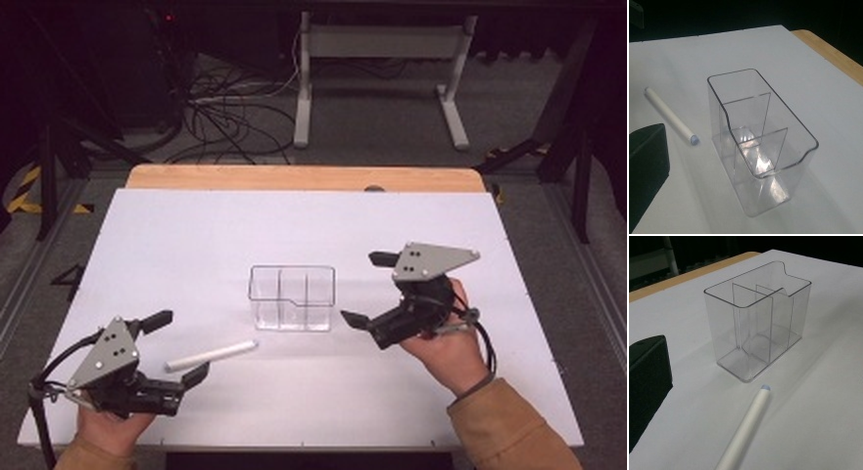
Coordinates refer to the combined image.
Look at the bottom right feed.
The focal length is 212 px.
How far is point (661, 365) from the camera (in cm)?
8.2
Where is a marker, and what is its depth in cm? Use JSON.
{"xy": [743, 429], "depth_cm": 20.1}
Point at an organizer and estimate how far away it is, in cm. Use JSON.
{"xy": [758, 319], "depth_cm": 21.4}
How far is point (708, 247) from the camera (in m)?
2.680
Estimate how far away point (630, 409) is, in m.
0.065
